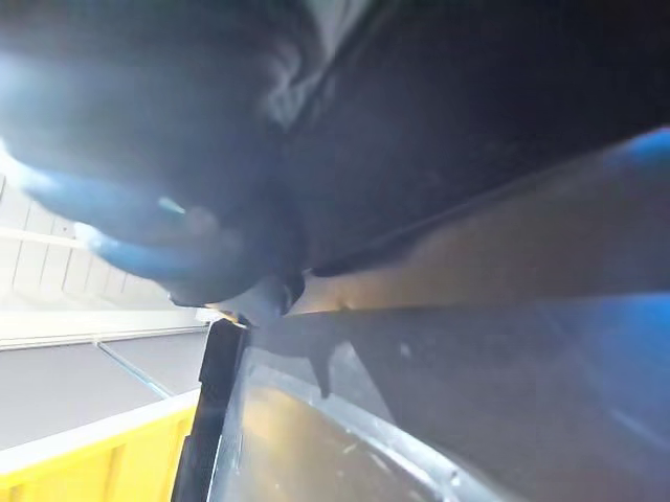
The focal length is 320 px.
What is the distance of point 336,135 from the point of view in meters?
0.071

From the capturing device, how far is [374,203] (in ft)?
0.271

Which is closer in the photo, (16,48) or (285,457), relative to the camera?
(16,48)

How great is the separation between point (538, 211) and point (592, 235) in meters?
0.014

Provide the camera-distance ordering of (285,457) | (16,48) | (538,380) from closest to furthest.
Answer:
(16,48)
(538,380)
(285,457)

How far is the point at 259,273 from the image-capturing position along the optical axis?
94 millimetres

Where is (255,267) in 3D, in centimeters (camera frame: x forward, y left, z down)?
(9.1, 2.1, 0.1)

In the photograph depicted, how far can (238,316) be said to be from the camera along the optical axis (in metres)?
0.111

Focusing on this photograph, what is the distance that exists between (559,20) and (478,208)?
0.127ft

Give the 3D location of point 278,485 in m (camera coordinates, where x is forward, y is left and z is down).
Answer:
(0.115, 0.018, 0.082)

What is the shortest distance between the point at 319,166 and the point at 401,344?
0.172ft

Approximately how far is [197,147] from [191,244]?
0.95 inches

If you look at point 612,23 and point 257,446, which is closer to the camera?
point 612,23

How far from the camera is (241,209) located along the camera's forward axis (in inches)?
3.00

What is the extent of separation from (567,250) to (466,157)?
2.8 cm

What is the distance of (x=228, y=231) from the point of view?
0.078 meters

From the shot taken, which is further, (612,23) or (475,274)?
(475,274)

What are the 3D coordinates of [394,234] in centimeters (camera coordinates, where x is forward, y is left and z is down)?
(8.9, -1.9, -0.8)

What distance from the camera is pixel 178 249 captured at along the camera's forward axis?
78 millimetres

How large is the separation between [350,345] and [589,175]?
0.246ft

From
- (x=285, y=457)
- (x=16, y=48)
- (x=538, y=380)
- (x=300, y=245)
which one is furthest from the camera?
(x=285, y=457)

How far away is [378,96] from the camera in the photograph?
2.51 inches

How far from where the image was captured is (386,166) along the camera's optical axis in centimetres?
7.4
